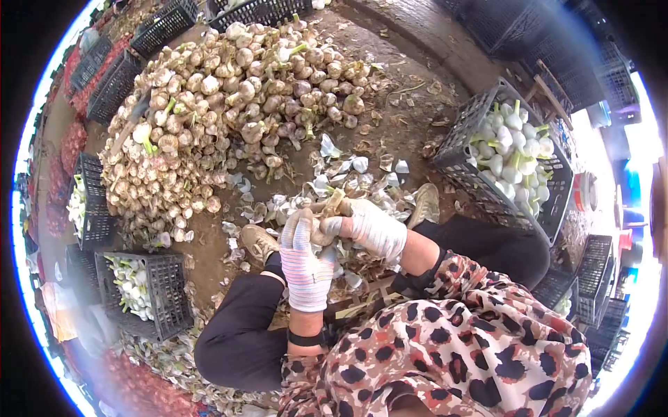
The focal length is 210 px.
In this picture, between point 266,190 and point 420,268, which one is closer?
point 420,268

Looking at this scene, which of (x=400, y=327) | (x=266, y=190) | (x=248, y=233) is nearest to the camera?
(x=400, y=327)

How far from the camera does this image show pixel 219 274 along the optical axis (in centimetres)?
68.0

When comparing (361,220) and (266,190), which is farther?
(266,190)

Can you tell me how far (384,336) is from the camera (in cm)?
25.6

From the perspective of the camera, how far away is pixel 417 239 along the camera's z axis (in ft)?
1.027

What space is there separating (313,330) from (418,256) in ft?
0.678

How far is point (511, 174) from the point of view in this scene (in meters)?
0.479

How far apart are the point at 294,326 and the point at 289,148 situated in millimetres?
566

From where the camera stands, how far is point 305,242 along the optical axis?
0.983 ft

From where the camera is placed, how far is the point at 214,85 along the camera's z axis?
1.475 ft

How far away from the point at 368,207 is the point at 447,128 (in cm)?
60.0

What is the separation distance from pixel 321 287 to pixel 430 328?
175mm

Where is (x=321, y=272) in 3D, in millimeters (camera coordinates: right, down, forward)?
(-30, 93, 317)

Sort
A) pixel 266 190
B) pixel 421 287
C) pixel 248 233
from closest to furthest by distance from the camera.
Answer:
pixel 421 287 → pixel 248 233 → pixel 266 190

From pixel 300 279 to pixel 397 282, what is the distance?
0.563 feet

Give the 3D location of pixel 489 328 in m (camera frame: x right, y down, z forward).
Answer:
(0.159, 0.125, 0.164)

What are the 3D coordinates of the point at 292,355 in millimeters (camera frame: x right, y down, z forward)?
(-86, 252, 308)

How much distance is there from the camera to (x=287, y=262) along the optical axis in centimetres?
31.3

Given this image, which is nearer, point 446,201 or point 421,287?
point 421,287

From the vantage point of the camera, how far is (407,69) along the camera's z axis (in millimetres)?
708

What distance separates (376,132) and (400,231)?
0.506 metres

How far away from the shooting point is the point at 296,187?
0.696 metres
